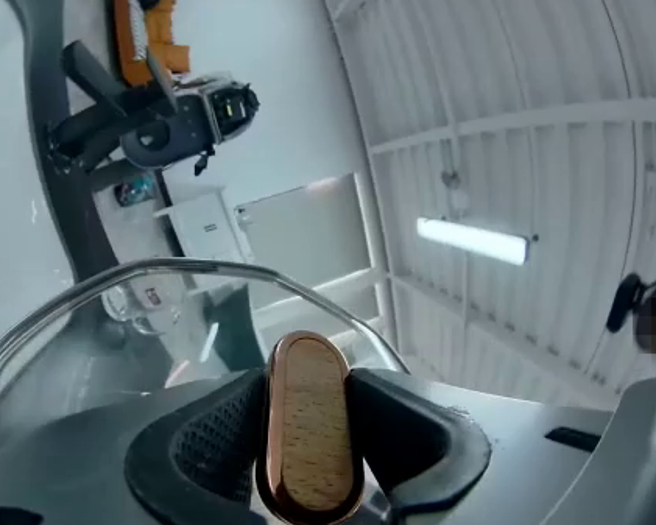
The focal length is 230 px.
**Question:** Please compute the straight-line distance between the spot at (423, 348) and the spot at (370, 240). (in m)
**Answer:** 2.06

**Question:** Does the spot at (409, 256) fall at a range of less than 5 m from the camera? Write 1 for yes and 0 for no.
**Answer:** 1

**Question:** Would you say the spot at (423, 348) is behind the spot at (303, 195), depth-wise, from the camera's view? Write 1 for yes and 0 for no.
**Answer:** 1

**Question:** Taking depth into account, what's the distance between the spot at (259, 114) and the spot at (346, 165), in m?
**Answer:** 1.36

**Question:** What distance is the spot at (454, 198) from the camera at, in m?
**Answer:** 1.87

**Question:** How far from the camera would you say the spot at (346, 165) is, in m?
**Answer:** 3.17

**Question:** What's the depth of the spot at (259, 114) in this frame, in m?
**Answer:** 2.55

